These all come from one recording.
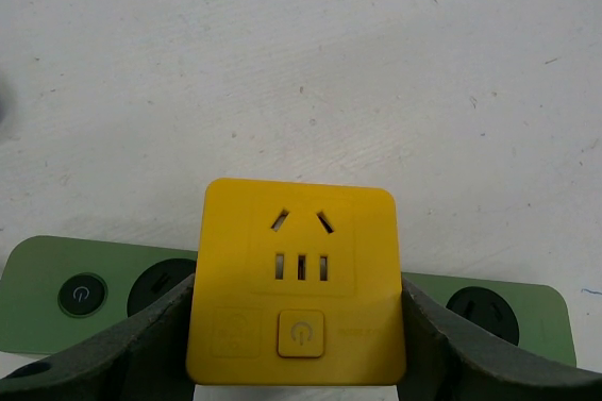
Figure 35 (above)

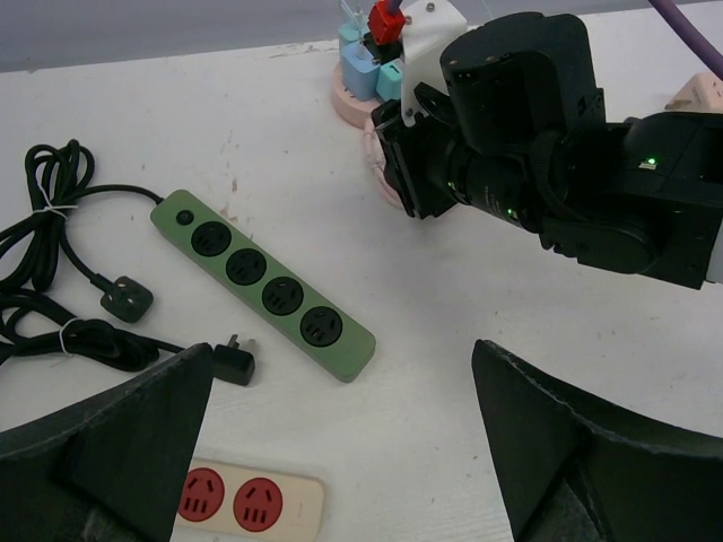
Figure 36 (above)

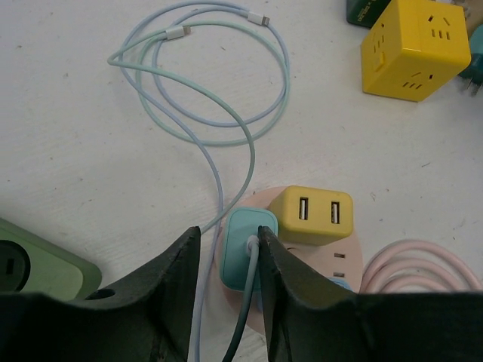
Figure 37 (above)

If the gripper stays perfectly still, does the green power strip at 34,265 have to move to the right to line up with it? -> Yes
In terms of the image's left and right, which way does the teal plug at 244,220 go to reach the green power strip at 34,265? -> left
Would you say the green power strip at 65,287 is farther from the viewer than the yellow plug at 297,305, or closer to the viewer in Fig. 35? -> farther
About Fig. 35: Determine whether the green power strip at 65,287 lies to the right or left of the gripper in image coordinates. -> left
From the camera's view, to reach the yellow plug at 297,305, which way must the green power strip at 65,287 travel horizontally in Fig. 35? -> right
